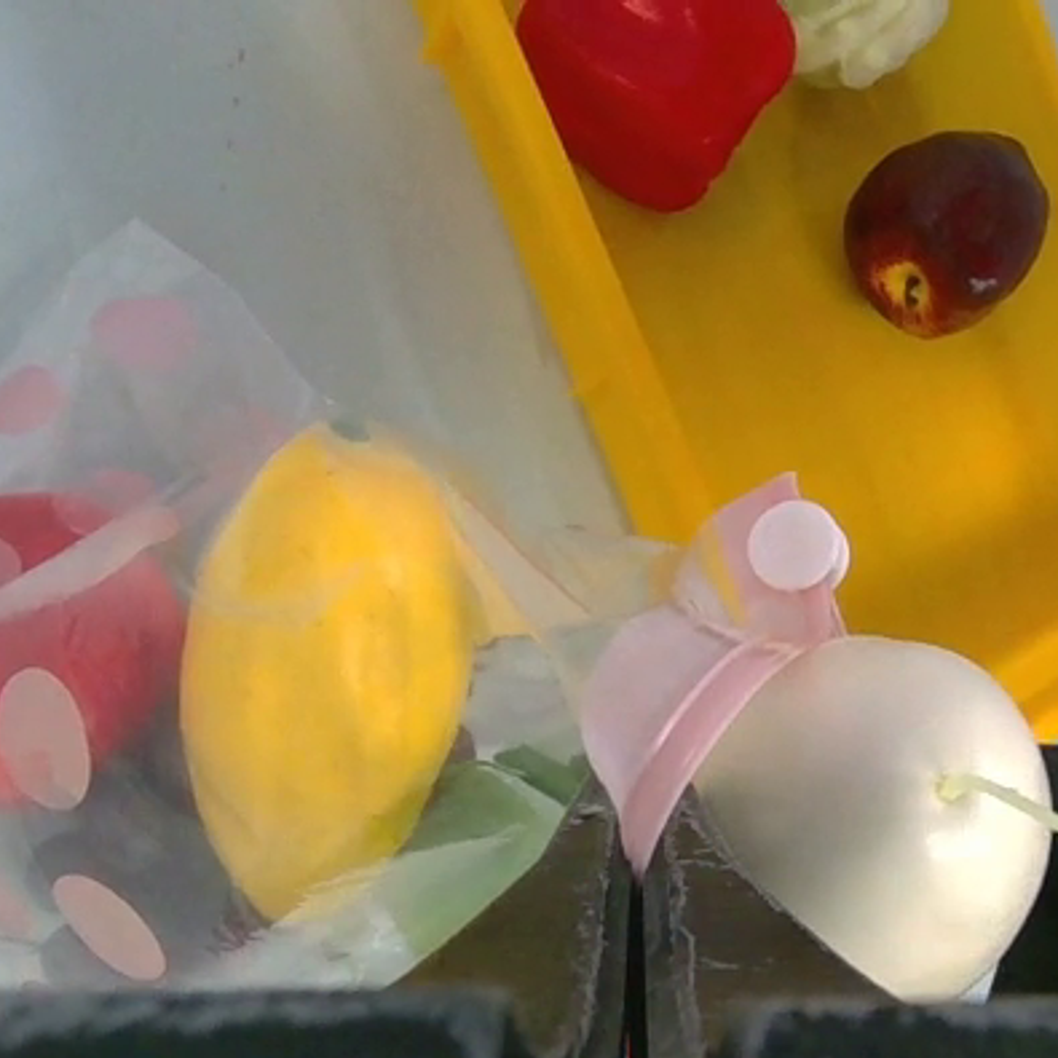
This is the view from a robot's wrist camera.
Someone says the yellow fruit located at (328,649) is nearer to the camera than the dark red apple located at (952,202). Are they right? Yes
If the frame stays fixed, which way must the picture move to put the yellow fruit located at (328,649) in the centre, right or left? Right
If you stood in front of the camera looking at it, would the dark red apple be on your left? Yes
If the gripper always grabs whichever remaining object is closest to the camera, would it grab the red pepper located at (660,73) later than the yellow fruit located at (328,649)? Yes
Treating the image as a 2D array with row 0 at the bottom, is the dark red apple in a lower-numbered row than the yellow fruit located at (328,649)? No
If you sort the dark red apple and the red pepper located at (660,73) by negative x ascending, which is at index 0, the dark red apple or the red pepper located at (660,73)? The dark red apple
